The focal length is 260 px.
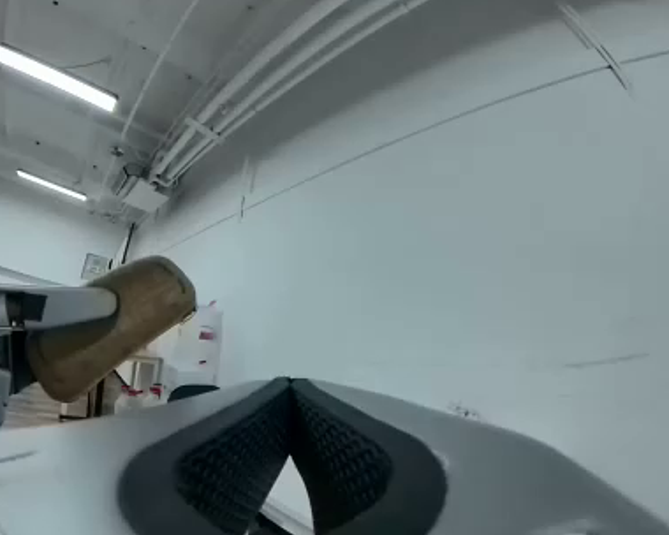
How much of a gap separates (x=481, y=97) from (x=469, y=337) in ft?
3.42

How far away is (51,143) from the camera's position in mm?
2295

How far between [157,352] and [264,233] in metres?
1.84

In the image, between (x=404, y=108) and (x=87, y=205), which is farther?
(x=87, y=205)

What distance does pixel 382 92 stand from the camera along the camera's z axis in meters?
1.44

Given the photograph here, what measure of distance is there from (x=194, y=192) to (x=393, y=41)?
263.2 cm

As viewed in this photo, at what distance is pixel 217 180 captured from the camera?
2.53 meters

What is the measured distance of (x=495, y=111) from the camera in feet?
3.28

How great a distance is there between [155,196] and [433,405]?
3.66 m

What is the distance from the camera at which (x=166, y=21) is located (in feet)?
4.83

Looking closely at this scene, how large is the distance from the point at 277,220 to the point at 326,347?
2.982 feet

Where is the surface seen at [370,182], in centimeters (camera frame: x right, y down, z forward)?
(19.2, -43.7, 133.8)

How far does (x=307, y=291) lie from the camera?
1414mm

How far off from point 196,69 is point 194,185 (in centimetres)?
139.5

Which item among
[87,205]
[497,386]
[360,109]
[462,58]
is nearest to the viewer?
[497,386]

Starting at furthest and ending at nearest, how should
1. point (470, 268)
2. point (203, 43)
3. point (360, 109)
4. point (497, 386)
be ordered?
point (203, 43), point (360, 109), point (470, 268), point (497, 386)

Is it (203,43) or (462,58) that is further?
(203,43)

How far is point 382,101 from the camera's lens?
1421 mm

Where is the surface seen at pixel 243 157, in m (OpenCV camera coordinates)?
(-0.839, -1.046, 2.291)

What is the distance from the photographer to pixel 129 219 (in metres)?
4.09

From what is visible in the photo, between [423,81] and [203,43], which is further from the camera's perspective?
[203,43]

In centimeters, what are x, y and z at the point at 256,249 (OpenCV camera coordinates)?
(-54.4, -12.8, 179.5)

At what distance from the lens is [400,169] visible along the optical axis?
4.087 ft
